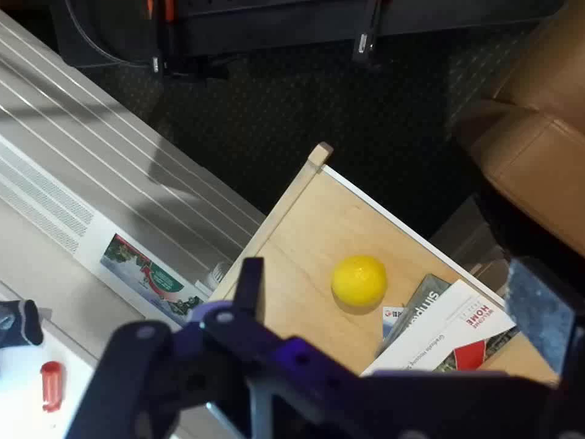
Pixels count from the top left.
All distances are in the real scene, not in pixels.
Input: Could you work out the distance between pixel 10,344 and pixel 0,294?
Output: 8.1 centimetres
Input: I want to know how far pixel 95,149 is from the camera.
Output: 103.2 centimetres
Input: Which sits further from the lens, pixel 320,244 or pixel 565,137?
Output: pixel 320,244
Input: What is the depth value of pixel 10,344?
Output: 69.7 centimetres
Input: Give the depth of pixel 52,247 relative to the camera.
Output: 88.2 centimetres
Input: Distance of pixel 0,294 from the lens?
Output: 72.1 centimetres
Input: What's the camera's distance to pixel 101,38?
Output: 63.1 centimetres
